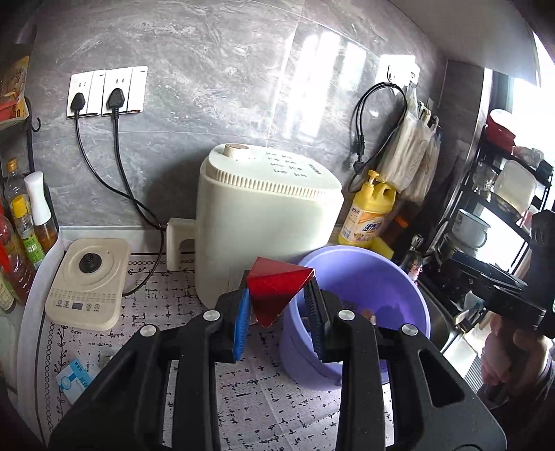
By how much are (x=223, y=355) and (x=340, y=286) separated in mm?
289

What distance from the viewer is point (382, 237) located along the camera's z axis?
68.2cm

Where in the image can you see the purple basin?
[392, 288]

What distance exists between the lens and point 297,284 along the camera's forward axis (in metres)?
0.102

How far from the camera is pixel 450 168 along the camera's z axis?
0.517 meters

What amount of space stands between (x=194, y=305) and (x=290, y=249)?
218 mm

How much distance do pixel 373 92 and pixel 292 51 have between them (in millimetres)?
240

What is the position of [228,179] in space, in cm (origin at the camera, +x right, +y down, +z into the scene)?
(-5.2, -4.7, 22.5)

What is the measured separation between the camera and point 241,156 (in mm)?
281

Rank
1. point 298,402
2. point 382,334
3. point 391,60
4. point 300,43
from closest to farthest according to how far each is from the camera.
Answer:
point 382,334
point 298,402
point 300,43
point 391,60

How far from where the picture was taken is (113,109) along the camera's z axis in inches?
10.04

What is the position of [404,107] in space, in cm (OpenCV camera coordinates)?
(36.5, -32.8, 46.1)

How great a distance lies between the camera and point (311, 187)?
0.241 m

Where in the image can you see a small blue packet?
[72, 378]

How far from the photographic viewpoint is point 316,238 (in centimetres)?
27.9

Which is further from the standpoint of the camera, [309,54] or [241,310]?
[309,54]

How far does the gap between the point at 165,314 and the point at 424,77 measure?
930 mm

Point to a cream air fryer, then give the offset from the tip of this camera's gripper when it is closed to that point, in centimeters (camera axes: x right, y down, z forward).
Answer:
(263, 215), offset (-1.5, -4.2, 10.8)

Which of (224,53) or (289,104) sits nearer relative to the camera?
(224,53)

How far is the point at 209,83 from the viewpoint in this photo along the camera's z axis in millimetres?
318
